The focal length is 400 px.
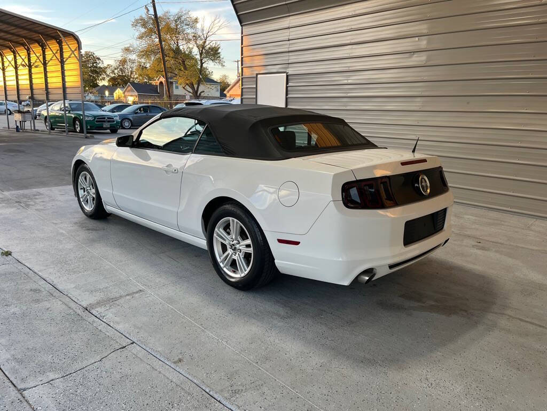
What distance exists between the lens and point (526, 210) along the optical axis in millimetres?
6496

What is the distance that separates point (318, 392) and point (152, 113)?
23.2 meters

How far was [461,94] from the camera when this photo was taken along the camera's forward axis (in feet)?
22.7

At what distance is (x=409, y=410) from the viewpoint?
213 centimetres

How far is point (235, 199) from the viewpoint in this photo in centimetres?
328

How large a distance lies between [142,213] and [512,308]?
3587 mm

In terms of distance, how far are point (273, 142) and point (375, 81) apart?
5.58 m

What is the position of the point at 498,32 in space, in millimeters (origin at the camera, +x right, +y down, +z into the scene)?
(3564, -2727, 6395)

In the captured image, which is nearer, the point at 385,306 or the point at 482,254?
the point at 385,306

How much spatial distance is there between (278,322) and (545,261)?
330 centimetres

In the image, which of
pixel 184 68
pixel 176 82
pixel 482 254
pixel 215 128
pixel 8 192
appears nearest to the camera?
pixel 215 128

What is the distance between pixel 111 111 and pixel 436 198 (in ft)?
76.1

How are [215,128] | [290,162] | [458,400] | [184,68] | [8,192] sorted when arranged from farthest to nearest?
[184,68], [8,192], [215,128], [290,162], [458,400]

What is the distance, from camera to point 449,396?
7.38ft

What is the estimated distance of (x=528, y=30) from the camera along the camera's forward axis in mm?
6098

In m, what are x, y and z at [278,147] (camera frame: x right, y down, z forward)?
(0.04, -0.47, 3.30)

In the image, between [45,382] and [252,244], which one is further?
[252,244]

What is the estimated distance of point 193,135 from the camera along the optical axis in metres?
3.84

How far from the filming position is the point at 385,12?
7762 mm

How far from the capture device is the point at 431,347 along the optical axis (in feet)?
8.94

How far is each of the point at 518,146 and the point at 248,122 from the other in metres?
5.07

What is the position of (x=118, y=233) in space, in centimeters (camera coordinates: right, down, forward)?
(-185, 34, 483)
